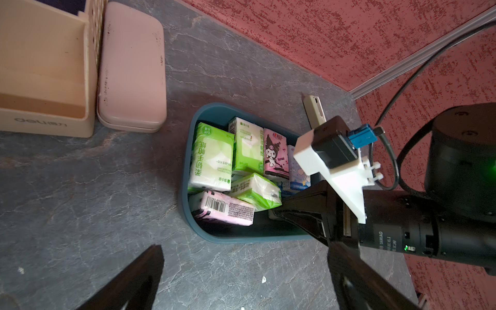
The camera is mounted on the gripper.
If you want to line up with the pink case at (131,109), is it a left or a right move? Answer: left
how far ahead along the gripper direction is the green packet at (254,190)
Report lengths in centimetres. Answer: 10.8
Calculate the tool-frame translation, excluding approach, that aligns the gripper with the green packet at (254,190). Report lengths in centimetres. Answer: 1.0 to the right / 4.4 down
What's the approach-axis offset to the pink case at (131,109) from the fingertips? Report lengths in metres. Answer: 0.142
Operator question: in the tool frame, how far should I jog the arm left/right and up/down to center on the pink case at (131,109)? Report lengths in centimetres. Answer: 13.4 to the left / 4.0 up
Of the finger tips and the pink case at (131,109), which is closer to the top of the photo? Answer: the pink case at (131,109)
